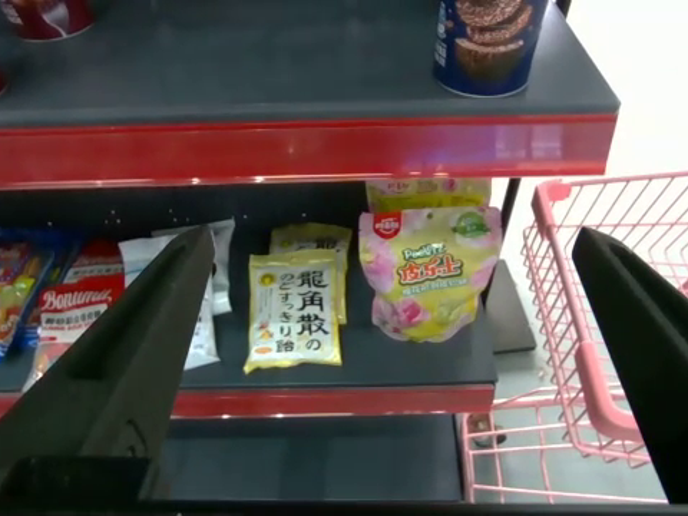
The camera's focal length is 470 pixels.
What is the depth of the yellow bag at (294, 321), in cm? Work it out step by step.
True size ≈ 17.9 cm
Edges: (293, 366), (298, 250)
Size in the image = sqrt((298 - 293)^2 + (366 - 250)^2) = 116 px
Distance = focal length * true size / size in the image = 470 * 17.9 / 116 = 72.5 cm
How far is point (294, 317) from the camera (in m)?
0.689
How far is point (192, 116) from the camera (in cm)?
30.3
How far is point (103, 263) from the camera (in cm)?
73.3
